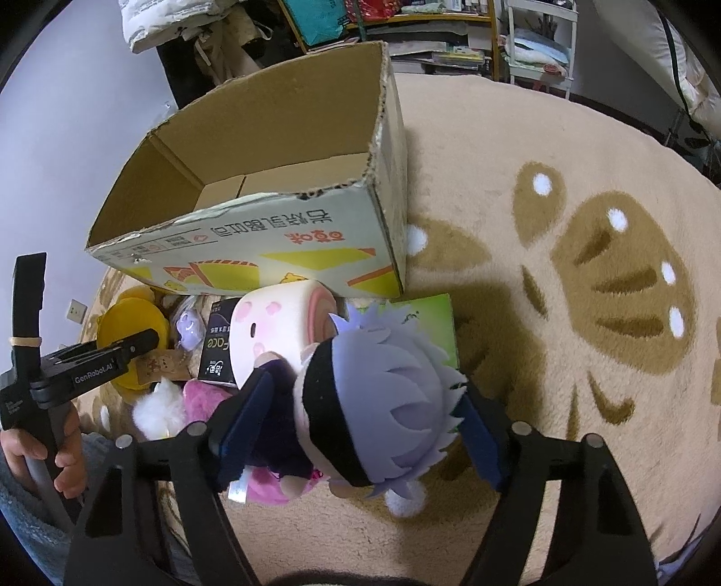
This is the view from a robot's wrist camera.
The point at x=266, y=138: how much farther than the point at x=434, y=299, in centimeters?
Answer:
6.6
What depth does the camera see the point at x=438, y=232 at, in centimeters?
Answer:
19.2
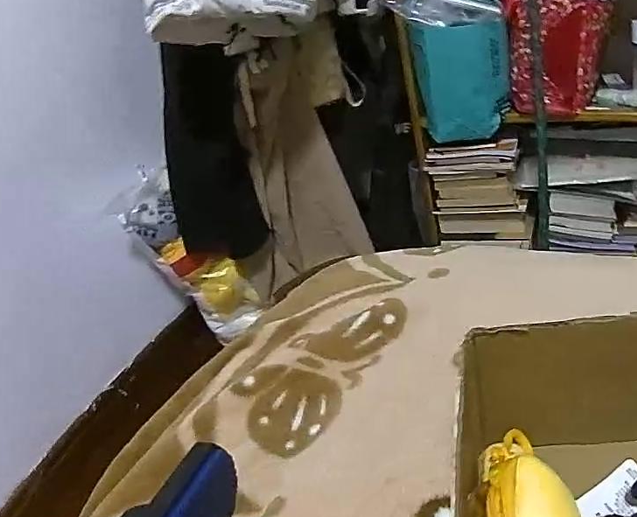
What depth does the camera see the point at x=430, y=37 at, in centimeters?
Answer:
94.3
